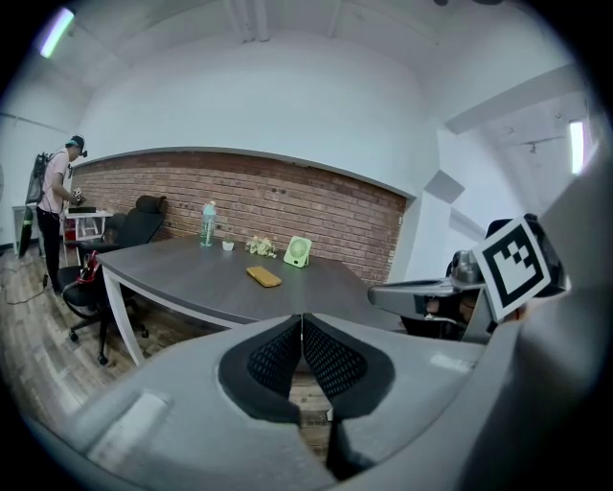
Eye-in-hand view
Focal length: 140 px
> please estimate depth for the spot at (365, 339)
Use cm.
It's about 7 cm away.
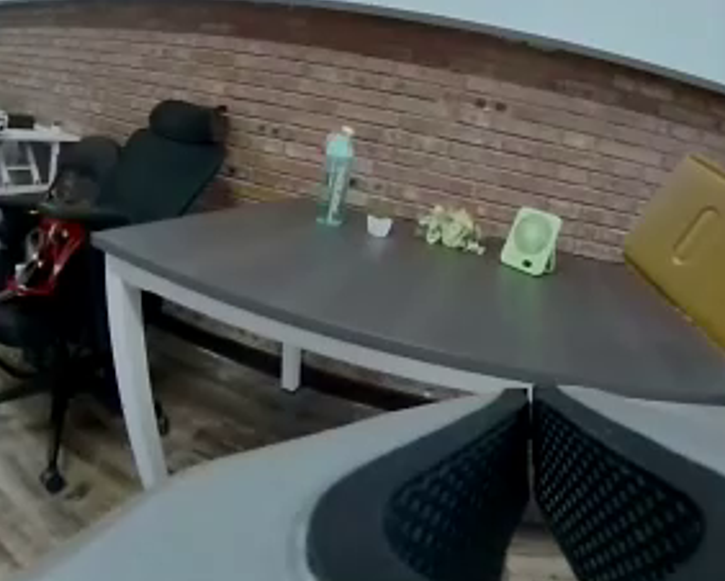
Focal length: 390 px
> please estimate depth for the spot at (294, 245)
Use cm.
It's about 93 cm away.
